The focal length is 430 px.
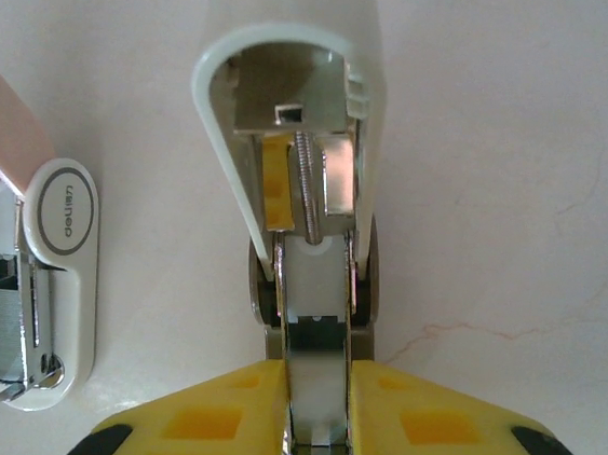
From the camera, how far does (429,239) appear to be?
11.0 centimetres

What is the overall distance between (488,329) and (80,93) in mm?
125

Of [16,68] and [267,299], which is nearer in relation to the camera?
[267,299]

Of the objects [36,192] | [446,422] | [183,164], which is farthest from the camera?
[183,164]

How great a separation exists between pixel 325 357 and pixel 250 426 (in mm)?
30

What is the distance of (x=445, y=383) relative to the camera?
111 millimetres

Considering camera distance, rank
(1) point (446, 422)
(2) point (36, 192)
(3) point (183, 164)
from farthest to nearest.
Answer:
(3) point (183, 164), (2) point (36, 192), (1) point (446, 422)

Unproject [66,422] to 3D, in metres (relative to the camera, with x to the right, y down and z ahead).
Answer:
(-0.067, 0.055, 0.120)

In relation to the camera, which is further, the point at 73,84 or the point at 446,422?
the point at 73,84

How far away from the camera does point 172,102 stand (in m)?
0.113

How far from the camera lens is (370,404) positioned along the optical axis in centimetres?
7.1

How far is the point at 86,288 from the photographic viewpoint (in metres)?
0.112

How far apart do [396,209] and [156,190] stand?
64 millimetres

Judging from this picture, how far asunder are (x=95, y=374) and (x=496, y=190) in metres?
0.119

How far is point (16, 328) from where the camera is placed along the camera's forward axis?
0.101 m

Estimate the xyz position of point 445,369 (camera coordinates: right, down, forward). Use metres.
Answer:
(0.038, 0.038, 0.111)

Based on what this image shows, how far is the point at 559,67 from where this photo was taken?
105 mm

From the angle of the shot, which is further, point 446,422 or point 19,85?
point 19,85

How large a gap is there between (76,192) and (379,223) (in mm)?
76

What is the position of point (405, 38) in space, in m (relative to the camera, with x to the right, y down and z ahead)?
(0.026, -0.048, 0.107)

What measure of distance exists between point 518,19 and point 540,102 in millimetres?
22

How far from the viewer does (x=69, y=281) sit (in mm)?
108

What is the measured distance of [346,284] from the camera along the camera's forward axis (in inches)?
3.44
